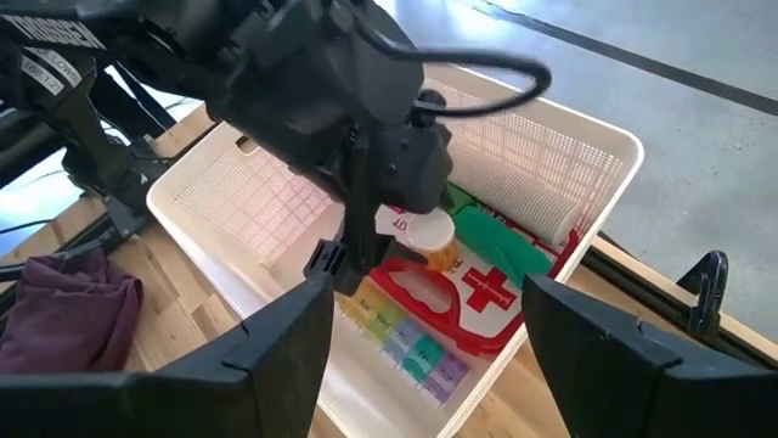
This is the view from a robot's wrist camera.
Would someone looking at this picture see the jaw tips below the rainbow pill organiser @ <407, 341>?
no
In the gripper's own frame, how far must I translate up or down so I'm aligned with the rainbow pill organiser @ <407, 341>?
9.6 in down
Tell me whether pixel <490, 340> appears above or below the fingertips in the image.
below
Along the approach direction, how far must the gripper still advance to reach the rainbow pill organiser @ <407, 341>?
around 11.4 in
